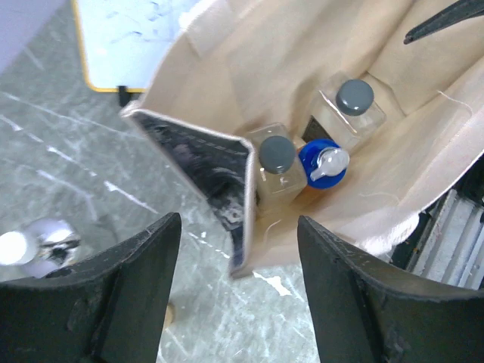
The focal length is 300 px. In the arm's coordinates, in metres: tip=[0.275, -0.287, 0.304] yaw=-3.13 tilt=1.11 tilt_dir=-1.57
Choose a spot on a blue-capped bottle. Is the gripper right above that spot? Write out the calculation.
Blue-capped bottle: pixel (325, 162)
Going straight down, the gripper lands at: (243, 223)
Error right in the image ≈ 0.081 m
Error up in the image ≈ 0.073 m
Image right, in the arm's axes = (cos(yaw), sin(yaw)) = (cos(-3.13), sin(-3.13)) = (-1.000, -0.012)
Image up, in the arm's axes = (-sin(yaw), cos(yaw)) = (0.012, -1.000)
Move = error right × image right + error up × image up = 0.081 × (-1.000, -0.012) + 0.073 × (0.012, -1.000) = (-0.080, -0.074) m
New position = tip + move = (0.275, -0.287) + (-0.080, -0.074) = (0.195, -0.361) m
Distance to move = √((-0.080)² + (-0.074)²) = 0.109 m
Lined up (within 0.02 m)? 0.109 ≥ 0.02, so no
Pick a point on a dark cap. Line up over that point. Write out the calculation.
Dark cap: pixel (355, 96)
Going straight down, the gripper lands at: (243, 223)
Error right in the image ≈ 0.114 m
Error up in the image ≈ 0.139 m
Image right, in the arm's axes = (cos(yaw), sin(yaw)) = (cos(-3.13), sin(-3.13)) = (-1.000, -0.012)
Image up, in the arm's axes = (-sin(yaw), cos(yaw)) = (0.012, -1.000)
Move = error right × image right + error up × image up = 0.114 × (-1.000, -0.012) + 0.139 × (0.012, -1.000) = (-0.112, -0.140) m
New position = tip + move = (0.275, -0.287) + (-0.112, -0.140) = (0.163, -0.427) m
Distance to move = √((-0.112)² + (-0.140)²) = 0.179 m
Lined up already (within 0.02 m)? 0.179 ≥ 0.02, so no
